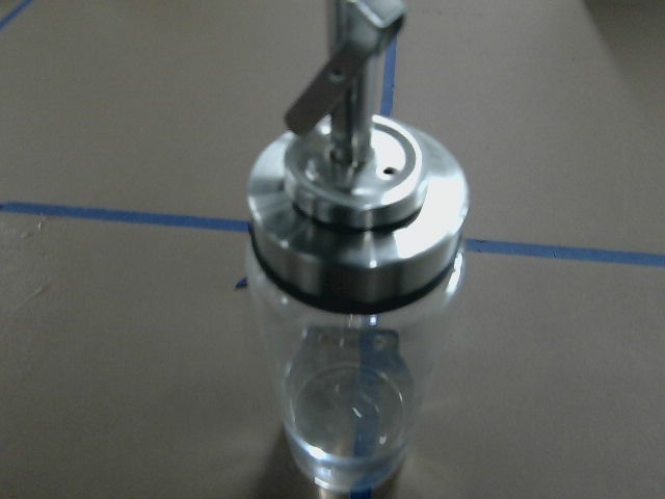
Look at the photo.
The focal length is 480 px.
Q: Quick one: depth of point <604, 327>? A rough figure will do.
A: 28 centimeters.
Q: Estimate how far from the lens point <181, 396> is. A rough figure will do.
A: 26 centimeters.
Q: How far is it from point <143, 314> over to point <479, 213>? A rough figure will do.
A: 22 centimeters.
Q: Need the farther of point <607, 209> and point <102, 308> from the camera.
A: Point <607, 209>.
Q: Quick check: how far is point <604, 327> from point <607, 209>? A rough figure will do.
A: 10 centimeters.
